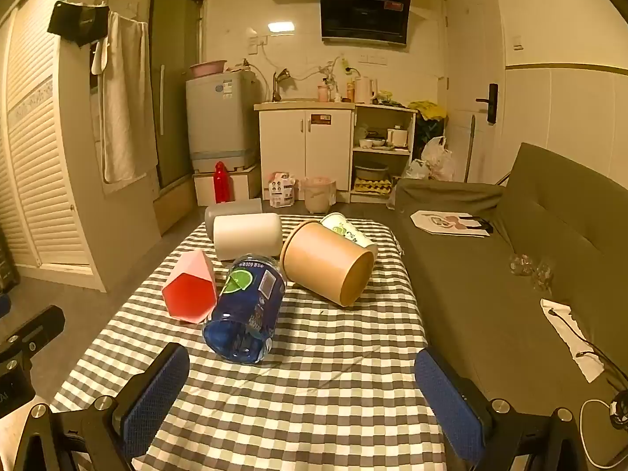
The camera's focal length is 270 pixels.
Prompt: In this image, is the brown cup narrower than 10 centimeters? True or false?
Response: True

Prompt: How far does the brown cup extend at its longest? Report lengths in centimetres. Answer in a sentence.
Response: It comes to about 11.0 centimeters.

